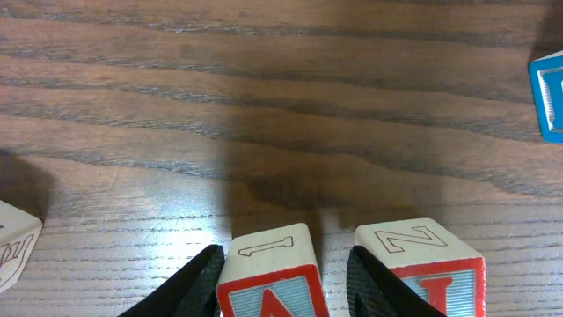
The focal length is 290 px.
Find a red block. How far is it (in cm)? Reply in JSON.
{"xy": [267, 249], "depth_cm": 9.2}
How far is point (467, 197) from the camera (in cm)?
10.8
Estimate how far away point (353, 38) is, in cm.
9.8
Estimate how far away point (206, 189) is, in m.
0.10
